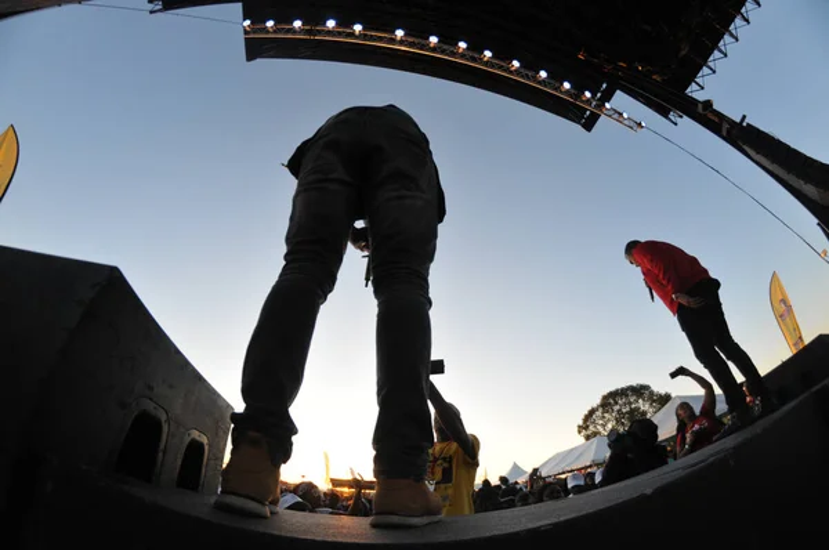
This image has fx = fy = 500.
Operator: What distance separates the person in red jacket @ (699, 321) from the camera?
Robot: 421 cm
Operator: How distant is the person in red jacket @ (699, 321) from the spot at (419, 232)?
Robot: 316 cm
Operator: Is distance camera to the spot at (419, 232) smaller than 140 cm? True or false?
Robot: false
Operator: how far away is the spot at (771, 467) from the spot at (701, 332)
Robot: 285 cm
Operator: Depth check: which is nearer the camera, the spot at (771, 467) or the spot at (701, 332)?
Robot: the spot at (771, 467)
